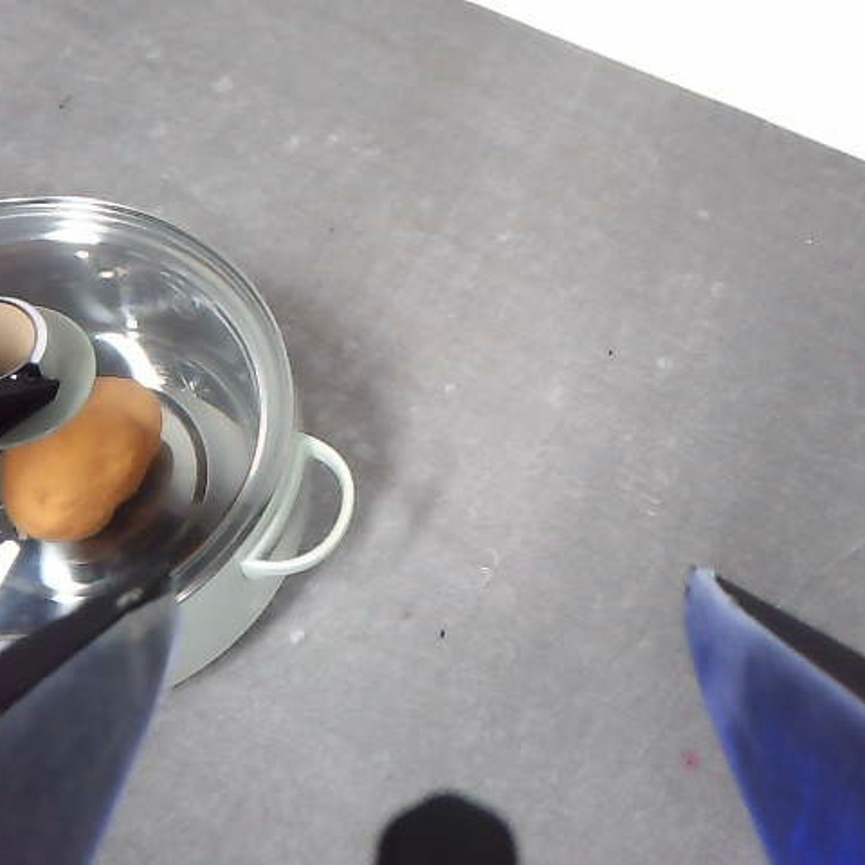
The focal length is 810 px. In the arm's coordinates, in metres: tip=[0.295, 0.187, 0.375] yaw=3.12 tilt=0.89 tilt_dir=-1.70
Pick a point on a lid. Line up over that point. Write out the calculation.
Lid: at (170, 316)
Spot straight below the gripper: (335, 794)
Gap right in the image ≈ -0.111 m
Gap up in the image ≈ 0.225 m
Image right, in the arm's axes = (cos(yaw), sin(yaw)) = (cos(3.12), sin(3.12)) = (-1.000, 0.022)
Image up, in the arm's axes = (-sin(yaw), cos(yaw)) = (-0.022, -1.000)
Move = gap right × image right + gap up × image up = -0.111 × (-1.000, 0.022) + 0.225 × (-0.022, -1.000) = (0.106, -0.227) m
Goal = tip + move = (0.295, 0.187) + (0.106, -0.227) = (0.401, -0.040) m
Length of the move = √(0.106² + (-0.227)²) = 0.251 m
Lined up before the move (within 0.02 m)? 0.251 ≥ 0.02, so no
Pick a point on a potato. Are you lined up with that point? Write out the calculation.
Potato: at (69, 478)
Spot straight below the gripper: (335, 794)
Gap right in the image ≈ -0.144 m
Gap up in the image ≈ 0.129 m
Image right, in the arm's axes = (cos(yaw), sin(yaw)) = (cos(3.12), sin(3.12)) = (-1.000, 0.022)
Image up, in the arm's axes = (-sin(yaw), cos(yaw)) = (-0.022, -1.000)
Move = gap right × image right + gap up × image up = -0.144 × (-1.000, 0.022) + 0.129 × (-0.022, -1.000) = (0.141, -0.132) m
Goal = tip + move = (0.295, 0.187) + (0.141, -0.132) = (0.436, 0.055) m
Length of the move = √(0.141² + (-0.132)²) = 0.193 m
Lined up (within 0.02 m)? 0.193 ≥ 0.02, so no
